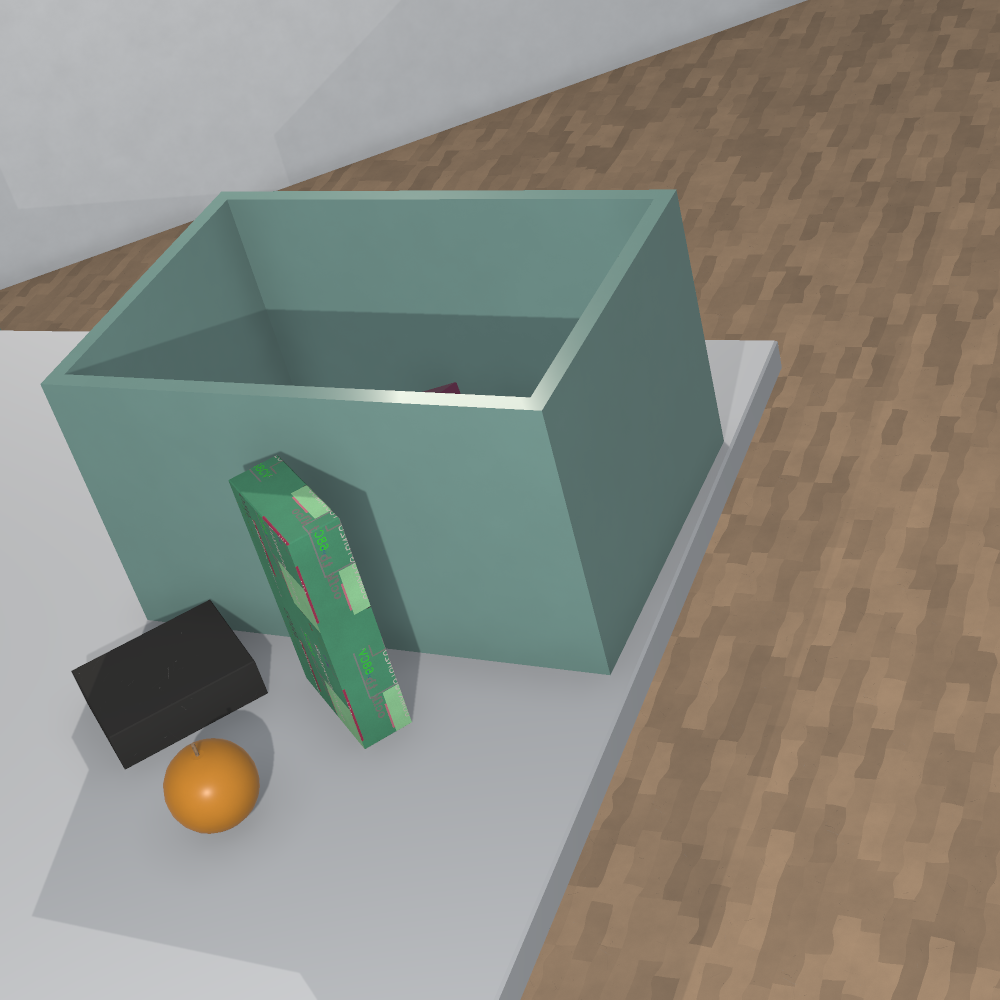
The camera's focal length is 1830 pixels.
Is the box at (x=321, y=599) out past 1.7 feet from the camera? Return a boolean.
true
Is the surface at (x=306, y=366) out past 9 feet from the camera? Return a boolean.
false
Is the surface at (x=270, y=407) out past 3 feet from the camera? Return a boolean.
true
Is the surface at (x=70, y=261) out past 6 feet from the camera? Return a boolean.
true
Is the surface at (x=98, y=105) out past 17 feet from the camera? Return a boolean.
false
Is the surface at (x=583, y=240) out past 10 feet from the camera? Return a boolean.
false
